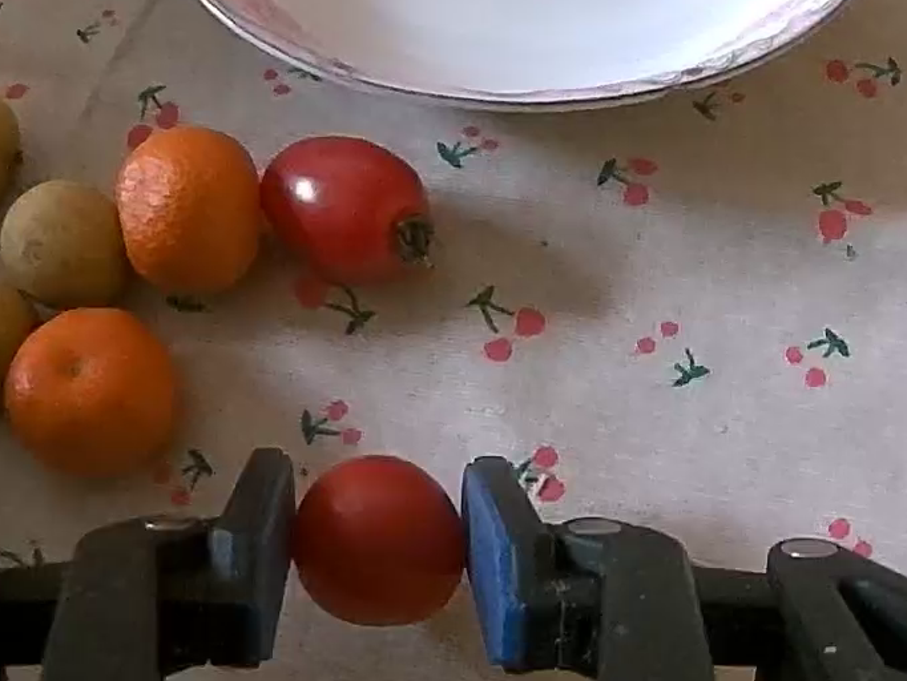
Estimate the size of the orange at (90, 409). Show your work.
Physical size ≈ 3.3 cm
Opposite edges: (90, 307), (90, 478)
Size in pixels = 478 - 307 = 171 px
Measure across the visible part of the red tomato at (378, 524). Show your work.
Physical size ≈ 2.4 cm
Opposite edges: (378, 455), (378, 624)
Size in pixels = 624 - 455 = 169 px
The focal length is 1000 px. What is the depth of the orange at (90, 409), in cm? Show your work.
Depth = focal length · physical size / size in pixels = 1000 · 3.3 / 171 = 19.3 cm
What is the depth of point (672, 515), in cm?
17.6
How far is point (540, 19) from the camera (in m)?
0.23
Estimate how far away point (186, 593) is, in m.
0.10
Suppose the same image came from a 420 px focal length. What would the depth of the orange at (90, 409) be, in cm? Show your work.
Depth = focal length · physical size / size in pixels = 420 · 3.3 / 171 = 8.1 cm
